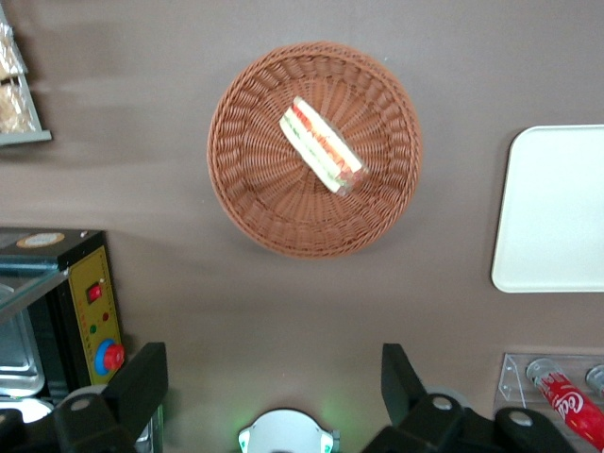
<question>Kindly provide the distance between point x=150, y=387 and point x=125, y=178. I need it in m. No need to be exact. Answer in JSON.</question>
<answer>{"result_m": 0.52}</answer>
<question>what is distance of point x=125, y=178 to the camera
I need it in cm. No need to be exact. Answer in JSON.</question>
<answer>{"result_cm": 58}</answer>
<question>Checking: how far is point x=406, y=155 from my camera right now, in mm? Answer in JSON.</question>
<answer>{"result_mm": 501}</answer>
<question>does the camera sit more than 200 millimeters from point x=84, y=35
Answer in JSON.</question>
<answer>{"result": true}</answer>
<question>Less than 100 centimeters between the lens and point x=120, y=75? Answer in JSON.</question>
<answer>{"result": true}</answer>
